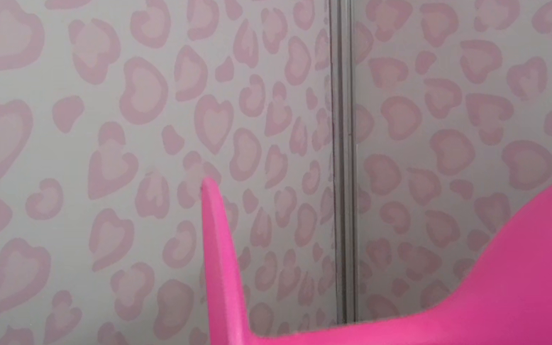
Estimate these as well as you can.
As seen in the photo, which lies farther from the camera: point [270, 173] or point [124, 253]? point [270, 173]
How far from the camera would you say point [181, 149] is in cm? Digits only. 60.3
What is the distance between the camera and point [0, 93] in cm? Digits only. 42.5
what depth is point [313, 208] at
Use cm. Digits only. 85.5
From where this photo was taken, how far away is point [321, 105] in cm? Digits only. 83.5
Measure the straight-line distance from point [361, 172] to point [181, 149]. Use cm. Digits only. 40.5
